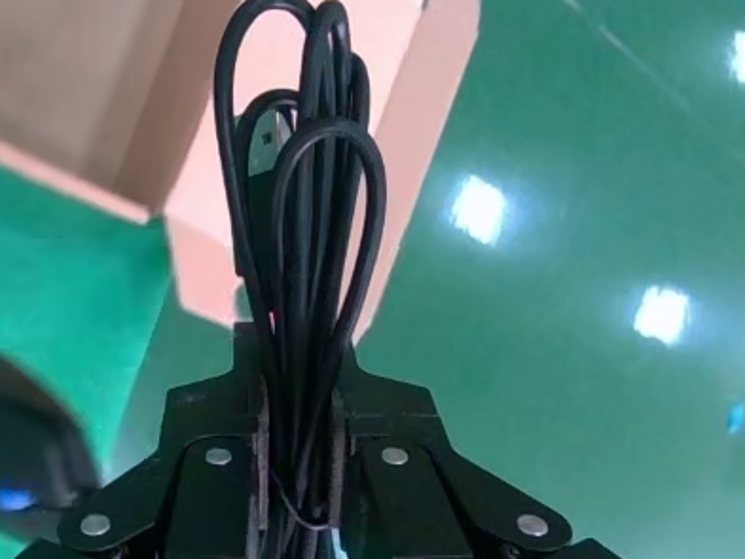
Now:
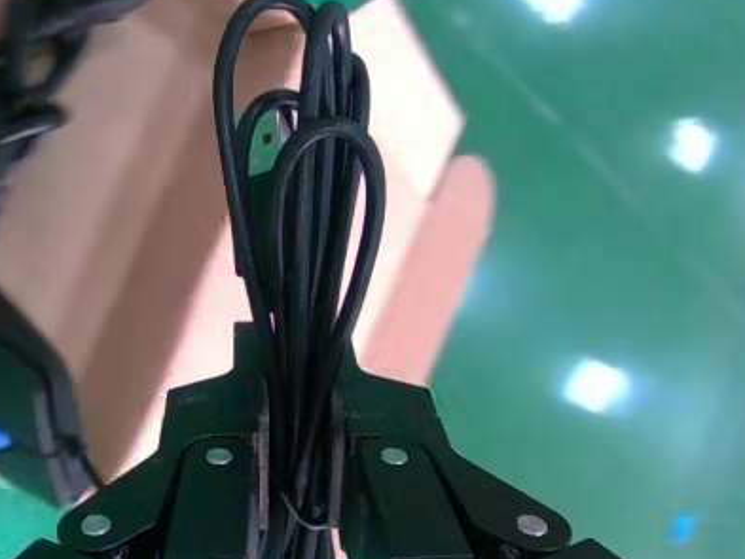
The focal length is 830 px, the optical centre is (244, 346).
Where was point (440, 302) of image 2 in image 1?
[445, 109]
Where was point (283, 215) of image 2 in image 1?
on the gripper
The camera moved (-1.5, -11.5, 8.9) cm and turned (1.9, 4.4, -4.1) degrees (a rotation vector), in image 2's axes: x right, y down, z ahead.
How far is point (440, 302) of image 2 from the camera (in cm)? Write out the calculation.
In image 1: (445, 109)
Lens distortion: small
Without the rotation = (445, 109) rotated by (-1.9, -4.4, 4.1) degrees = (392, 154)
Parallax in y = 154 - 302 = -148 px
Pixels from centre = 154 - 346 = -192 px
Depth = (focal length * move down - pixels from centre * move ahead) / parallax = (830 * (-11.5) - (-192) * 8.9) / (-148) = (-9545 - (-1708.8)) / (-148) = -7836.2 / (-148) = 52.9 cm
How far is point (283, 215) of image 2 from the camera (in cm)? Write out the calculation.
In image 1: it moves with the camera, so can't triangulate
Depth ≈ 13.1 cm
